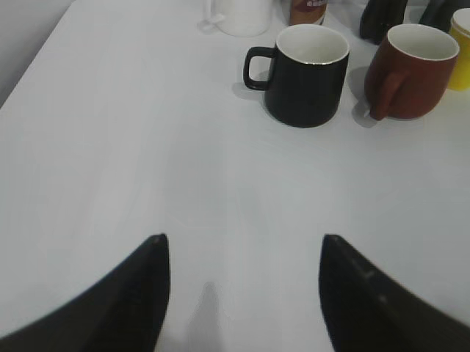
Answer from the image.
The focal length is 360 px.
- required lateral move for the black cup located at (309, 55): right
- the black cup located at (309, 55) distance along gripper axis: 35.7 cm
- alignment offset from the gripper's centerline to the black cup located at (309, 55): right: 8.6 cm / up: 3.8 cm
